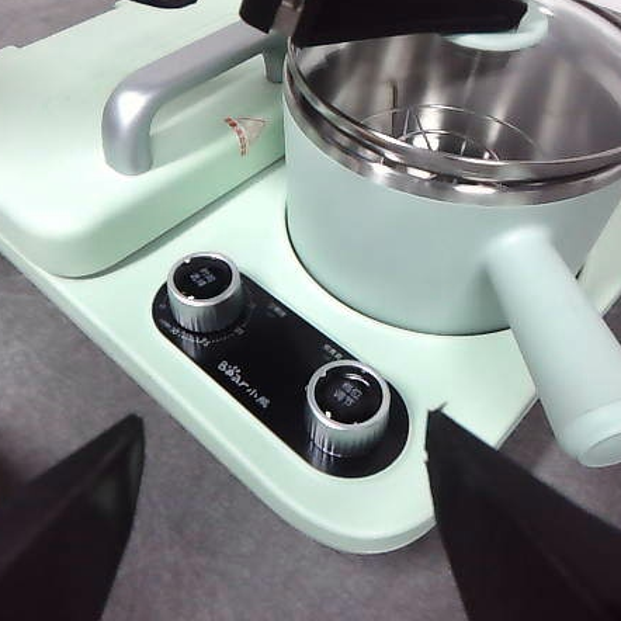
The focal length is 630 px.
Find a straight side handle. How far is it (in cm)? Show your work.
Location: (568, 354)
Edges: (530, 372), (605, 323)
Size in the image = √((605 - 530)² + (372 - 323)²) = 90 px
Real size ≈ 3.0 cm
Distance = focal length × real size / size in the image = 630 × 3.0 / 90 = 21.0 cm
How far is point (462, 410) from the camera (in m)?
0.266
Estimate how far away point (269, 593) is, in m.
0.270
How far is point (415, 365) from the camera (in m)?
0.280
